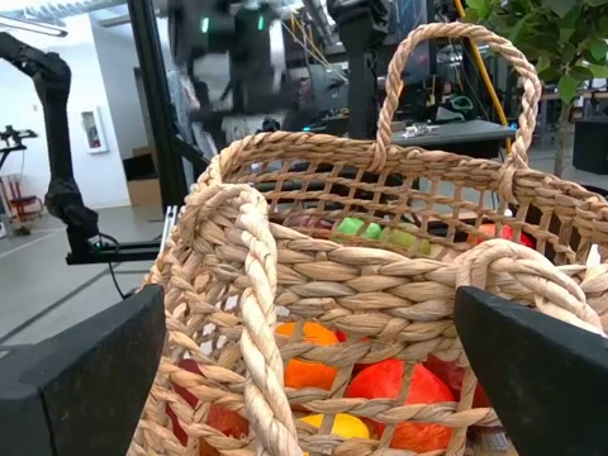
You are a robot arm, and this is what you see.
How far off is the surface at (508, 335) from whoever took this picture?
approx. 89 mm
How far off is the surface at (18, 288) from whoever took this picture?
approx. 3014 mm
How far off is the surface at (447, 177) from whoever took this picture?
approx. 374 mm
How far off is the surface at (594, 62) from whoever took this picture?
approx. 523 mm
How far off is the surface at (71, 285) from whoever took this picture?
approx. 2991 mm
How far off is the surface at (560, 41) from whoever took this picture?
approx. 521 mm
